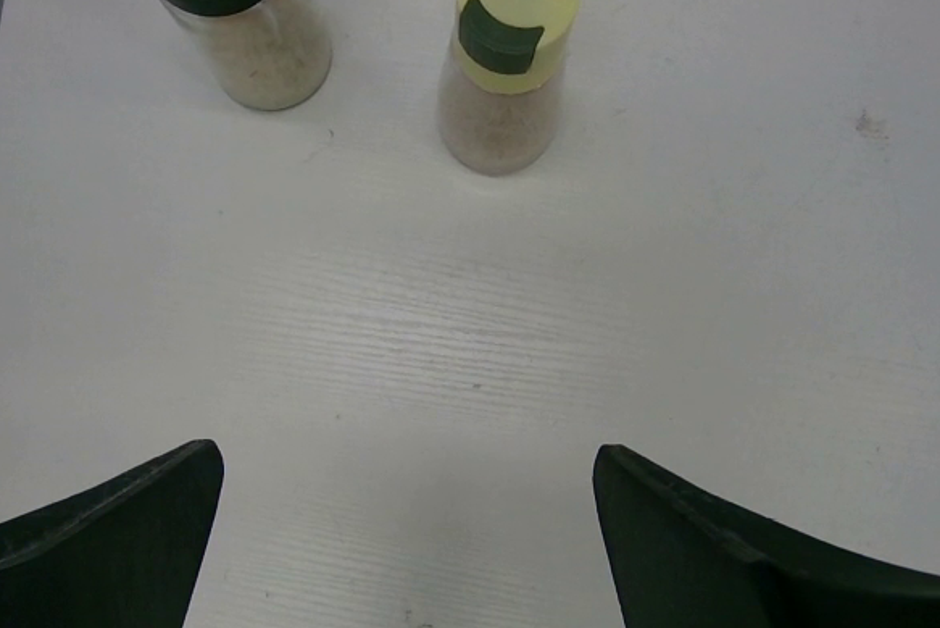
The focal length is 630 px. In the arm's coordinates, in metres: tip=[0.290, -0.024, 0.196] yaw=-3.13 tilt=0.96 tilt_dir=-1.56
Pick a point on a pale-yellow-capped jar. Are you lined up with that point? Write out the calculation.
Pale-yellow-capped jar: at (505, 75)
Going straight down, the gripper lands at: (420, 441)
Gap right in the picture: about 0.033 m
Gap up in the picture: about 0.145 m
Picture right, in the arm's axes = (cos(yaw), sin(yaw)) = (cos(-3.13), sin(-3.13)) = (-1.000, -0.012)
Picture up, in the arm's axes = (-sin(yaw), cos(yaw)) = (0.012, -1.000)
Move = gap right * picture right + gap up * picture up = 0.033 * (-1.000, -0.012) + 0.145 * (0.012, -1.000) = (-0.031, -0.145) m
Goal = tip + move = (0.290, -0.024) + (-0.031, -0.145) = (0.259, -0.169) m
Distance to move = sqrt((-0.031)^2 + (-0.145)^2) = 0.148 m
Lined up (within 0.02 m)? 0.148 >= 0.02, so no
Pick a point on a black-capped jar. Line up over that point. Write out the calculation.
Black-capped jar: at (252, 41)
Going straight down, the gripper lands at: (420, 441)
Gap right in the picture: about -0.076 m
Gap up in the picture: about 0.176 m
Picture right, in the arm's axes = (cos(yaw), sin(yaw)) = (cos(-3.13), sin(-3.13)) = (-1.000, -0.012)
Picture up, in the arm's axes = (-sin(yaw), cos(yaw)) = (0.012, -1.000)
Move = gap right * picture right + gap up * picture up = -0.076 * (-1.000, -0.012) + 0.176 * (0.012, -1.000) = (0.078, -0.175) m
Goal = tip + move = (0.290, -0.024) + (0.078, -0.175) = (0.368, -0.199) m
Distance to move = sqrt(0.078^2 + (-0.175)^2) = 0.192 m
Lined up before moving (within 0.02 m)? 0.192 >= 0.02, so no
